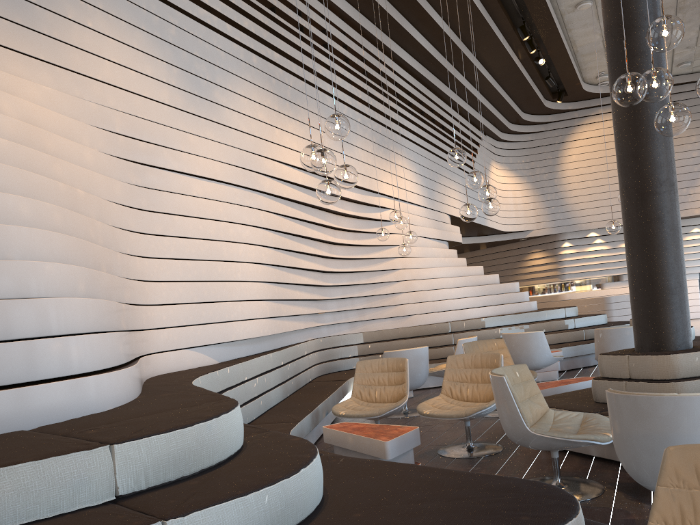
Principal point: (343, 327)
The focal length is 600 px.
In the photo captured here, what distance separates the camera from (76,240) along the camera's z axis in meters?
3.29

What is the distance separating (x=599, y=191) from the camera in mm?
15625

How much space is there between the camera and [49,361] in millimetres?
2536

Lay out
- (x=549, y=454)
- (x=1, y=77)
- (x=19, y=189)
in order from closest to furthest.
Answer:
(x=19, y=189) → (x=1, y=77) → (x=549, y=454)

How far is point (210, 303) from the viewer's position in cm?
515

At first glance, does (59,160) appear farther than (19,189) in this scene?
Yes

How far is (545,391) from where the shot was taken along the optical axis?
531 cm

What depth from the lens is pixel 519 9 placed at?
10330 mm

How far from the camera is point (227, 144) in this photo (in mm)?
5558

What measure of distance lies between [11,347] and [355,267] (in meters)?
6.51

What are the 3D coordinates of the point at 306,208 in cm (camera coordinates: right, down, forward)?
(-42, -139, 703)

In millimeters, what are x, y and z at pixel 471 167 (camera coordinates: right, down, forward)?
(2858, -3576, 13421)

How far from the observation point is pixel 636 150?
4245 millimetres

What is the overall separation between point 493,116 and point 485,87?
1605mm

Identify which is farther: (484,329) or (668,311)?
(484,329)

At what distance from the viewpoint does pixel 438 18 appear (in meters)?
9.51

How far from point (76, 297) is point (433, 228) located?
27.2 feet

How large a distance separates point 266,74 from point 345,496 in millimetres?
5238

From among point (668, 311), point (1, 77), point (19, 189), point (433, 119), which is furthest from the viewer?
point (433, 119)

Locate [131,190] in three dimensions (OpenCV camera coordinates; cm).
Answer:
(-155, -101, 443)

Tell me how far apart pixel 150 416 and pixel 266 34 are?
5.28 meters

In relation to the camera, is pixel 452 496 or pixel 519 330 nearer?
pixel 452 496

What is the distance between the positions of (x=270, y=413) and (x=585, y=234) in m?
13.0
